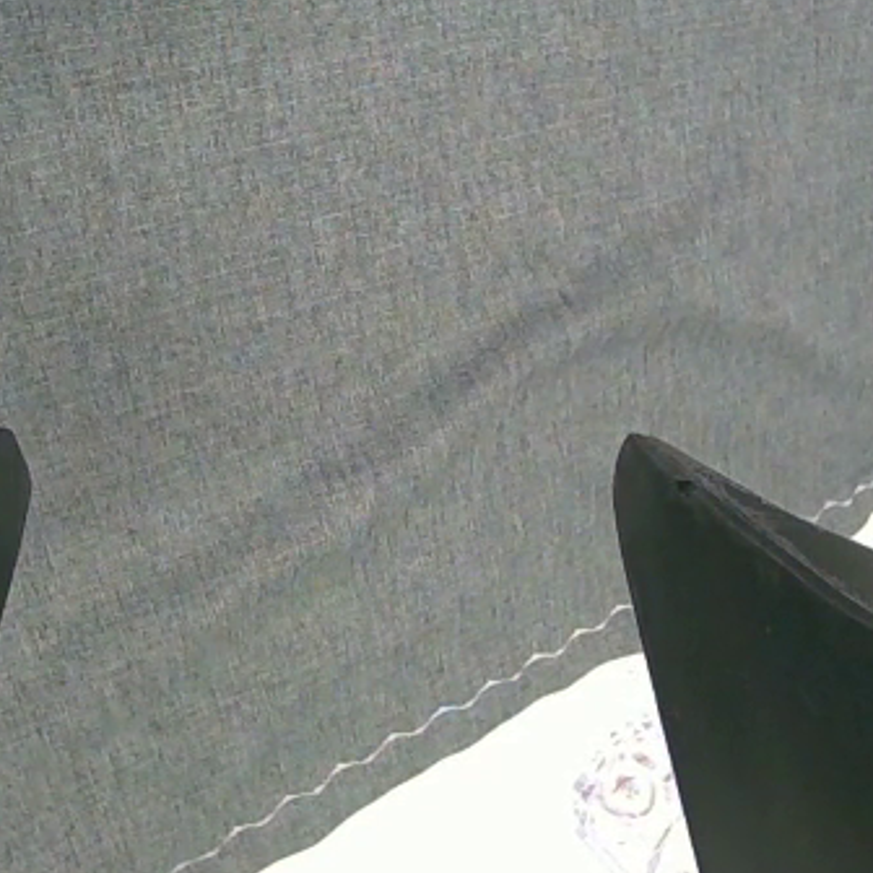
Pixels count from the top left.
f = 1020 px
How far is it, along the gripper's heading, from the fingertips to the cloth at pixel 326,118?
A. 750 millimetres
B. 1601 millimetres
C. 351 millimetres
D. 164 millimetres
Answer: D. 164 millimetres
